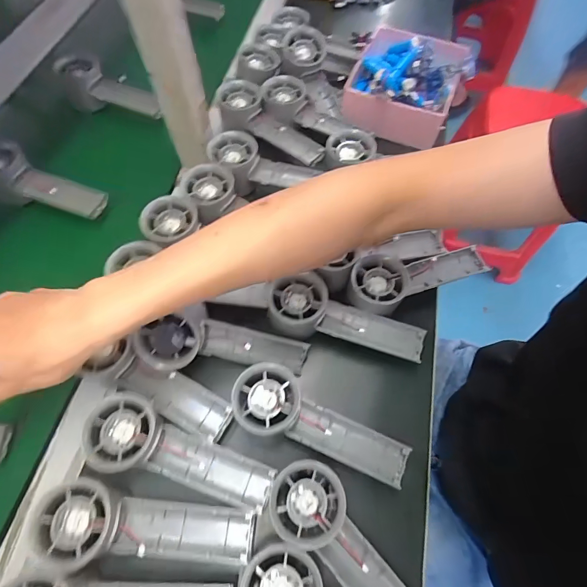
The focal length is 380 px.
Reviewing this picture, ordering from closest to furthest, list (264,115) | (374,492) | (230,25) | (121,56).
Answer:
(374,492)
(264,115)
(121,56)
(230,25)

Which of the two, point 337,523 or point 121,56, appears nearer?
point 337,523

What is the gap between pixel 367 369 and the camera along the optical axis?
0.410 metres

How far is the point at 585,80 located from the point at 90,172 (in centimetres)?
148.5

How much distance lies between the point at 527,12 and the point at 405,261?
6.982 ft

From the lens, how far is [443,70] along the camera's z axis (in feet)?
1.635

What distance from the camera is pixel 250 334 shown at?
0.365m

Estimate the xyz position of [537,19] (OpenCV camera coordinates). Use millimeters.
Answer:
(854, -957, 1315)

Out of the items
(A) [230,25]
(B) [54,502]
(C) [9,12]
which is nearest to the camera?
(B) [54,502]

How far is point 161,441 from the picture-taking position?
0.316 meters

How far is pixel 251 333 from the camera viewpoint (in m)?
0.365

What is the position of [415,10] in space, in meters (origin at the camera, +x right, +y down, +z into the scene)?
(0.225, -0.522, 0.693)

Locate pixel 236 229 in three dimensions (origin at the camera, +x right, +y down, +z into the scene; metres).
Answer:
(-0.042, -0.047, 0.276)

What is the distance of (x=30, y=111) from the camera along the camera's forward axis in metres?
0.482

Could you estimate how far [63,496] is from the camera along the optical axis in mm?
285

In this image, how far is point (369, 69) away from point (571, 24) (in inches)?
51.22

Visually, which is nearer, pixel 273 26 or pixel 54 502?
pixel 54 502

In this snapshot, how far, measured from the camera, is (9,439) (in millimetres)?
337

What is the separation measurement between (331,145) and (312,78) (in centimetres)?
12.3

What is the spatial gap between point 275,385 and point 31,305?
19.4cm

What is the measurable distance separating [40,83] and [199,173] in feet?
0.857

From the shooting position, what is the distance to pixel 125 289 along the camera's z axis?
259 millimetres

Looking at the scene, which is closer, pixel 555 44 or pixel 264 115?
pixel 264 115
